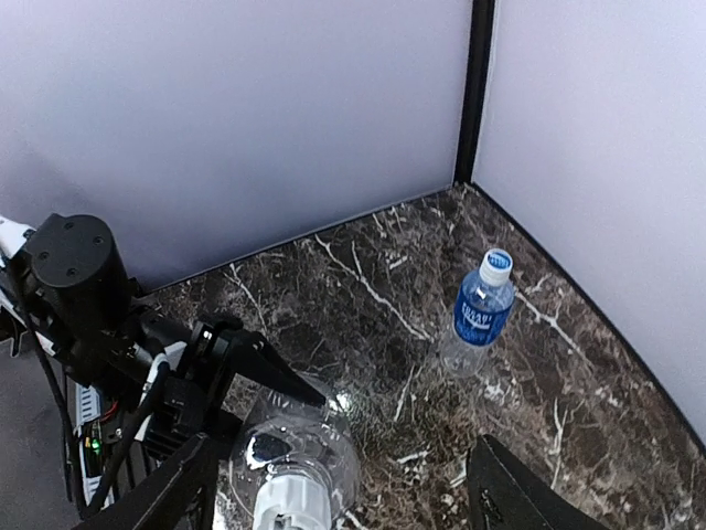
One statement says the blue-labelled bottle at [482, 309] is right of the image centre; another says it is left. Which should be rejected, the first or the second?
1) the first
2) the second
2)
Judging sizes from this photo as if everything were the same distance away, would you overestimate or underestimate the size of the blue-labelled bottle at [482, 309] relative to the white cap at [291, 508]?
1) underestimate
2) overestimate
1)
In top-left-origin pixel coordinates, would checking whether the y of the blue-labelled bottle at [482, 309] is below the y of the white cap at [291, 508] numerically return true?
1) no
2) yes
2)
A horizontal line sweeps down the photo from the top edge. Which of the blue-labelled bottle at [482, 309] or the white cap at [291, 508] does it touch first?
1) the white cap
2) the blue-labelled bottle
2)
Mirror this picture across its horizontal midline: is the blue-labelled bottle at [482, 309] now right or left of centre?
1) left
2) right
2)
